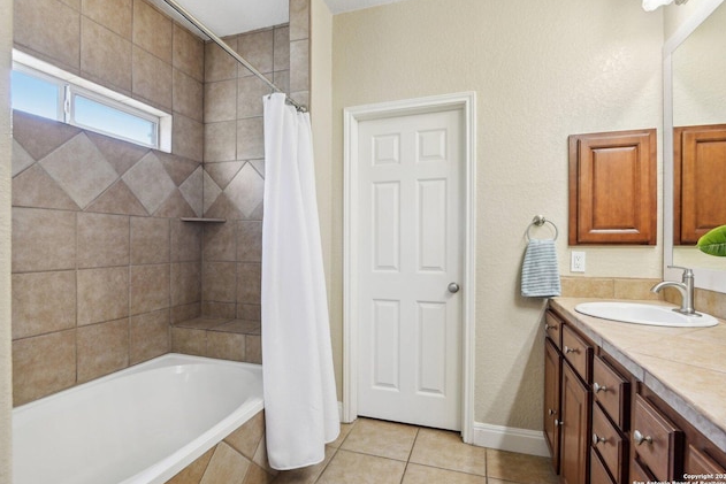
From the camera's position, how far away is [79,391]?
168 centimetres

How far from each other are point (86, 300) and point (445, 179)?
2.14 meters

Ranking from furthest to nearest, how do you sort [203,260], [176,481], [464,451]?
[203,260] → [464,451] → [176,481]

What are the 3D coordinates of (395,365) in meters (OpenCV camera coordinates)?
(0.21, 0.81, 2.22)

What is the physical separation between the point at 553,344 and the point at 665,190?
0.97 metres

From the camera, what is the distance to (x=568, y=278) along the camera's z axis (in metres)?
1.84

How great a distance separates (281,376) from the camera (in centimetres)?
162

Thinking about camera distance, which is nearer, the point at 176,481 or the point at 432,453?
the point at 176,481

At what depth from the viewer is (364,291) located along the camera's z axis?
7.50ft

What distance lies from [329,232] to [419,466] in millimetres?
1436

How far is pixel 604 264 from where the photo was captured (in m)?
1.81

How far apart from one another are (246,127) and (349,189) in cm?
99

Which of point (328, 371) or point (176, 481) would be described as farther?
point (328, 371)

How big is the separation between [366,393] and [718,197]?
2069 millimetres

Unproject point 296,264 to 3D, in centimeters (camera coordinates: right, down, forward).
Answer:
(-33, 11, 166)

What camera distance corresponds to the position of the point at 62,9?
1751 millimetres

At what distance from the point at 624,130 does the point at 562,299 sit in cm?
95

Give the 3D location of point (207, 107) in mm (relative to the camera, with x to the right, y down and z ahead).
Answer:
(-1220, -1058, 2655)

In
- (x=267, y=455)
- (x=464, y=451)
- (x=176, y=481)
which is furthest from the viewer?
(x=464, y=451)

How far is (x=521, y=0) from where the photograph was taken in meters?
1.92

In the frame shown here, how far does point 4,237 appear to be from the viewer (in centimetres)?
57

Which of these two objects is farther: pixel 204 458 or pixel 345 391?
pixel 345 391

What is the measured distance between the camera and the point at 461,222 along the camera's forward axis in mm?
2083
